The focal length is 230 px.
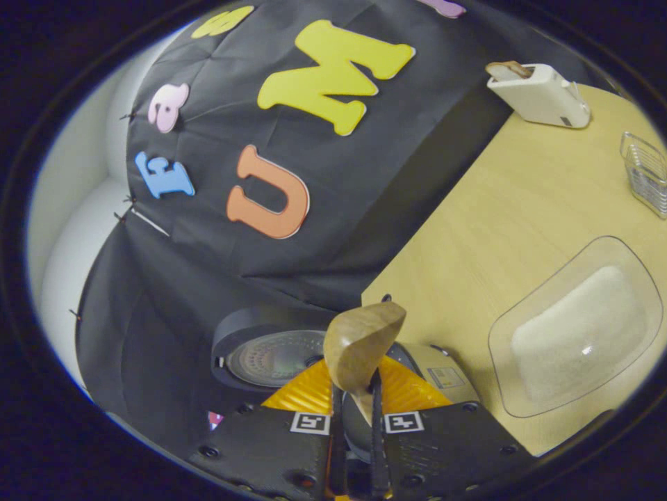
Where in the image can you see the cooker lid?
(270, 358)

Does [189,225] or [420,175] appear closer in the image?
[420,175]

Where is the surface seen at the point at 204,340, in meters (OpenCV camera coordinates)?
(-0.572, 0.422, 0.806)

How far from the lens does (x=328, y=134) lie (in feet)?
1.775

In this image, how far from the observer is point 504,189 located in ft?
1.318

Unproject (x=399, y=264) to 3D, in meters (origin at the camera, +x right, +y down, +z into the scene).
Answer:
(0.216, 0.049, 0.723)

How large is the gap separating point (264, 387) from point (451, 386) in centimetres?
31.2

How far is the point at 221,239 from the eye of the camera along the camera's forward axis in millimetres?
864

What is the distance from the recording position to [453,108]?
417 mm

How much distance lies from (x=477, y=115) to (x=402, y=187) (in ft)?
1.121

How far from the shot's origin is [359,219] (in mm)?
719

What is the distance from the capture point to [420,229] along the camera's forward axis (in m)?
0.690

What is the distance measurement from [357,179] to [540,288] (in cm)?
54.2

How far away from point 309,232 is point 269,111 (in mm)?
468

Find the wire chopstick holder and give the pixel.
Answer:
[647,174]

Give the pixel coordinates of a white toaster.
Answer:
(538, 83)

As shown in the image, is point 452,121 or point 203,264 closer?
point 452,121

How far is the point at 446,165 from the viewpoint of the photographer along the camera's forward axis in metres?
0.551

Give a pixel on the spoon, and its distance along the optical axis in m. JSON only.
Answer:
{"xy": [361, 344], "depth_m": 0.086}

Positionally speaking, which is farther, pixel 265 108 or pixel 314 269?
pixel 314 269

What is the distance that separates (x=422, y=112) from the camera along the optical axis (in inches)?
17.57
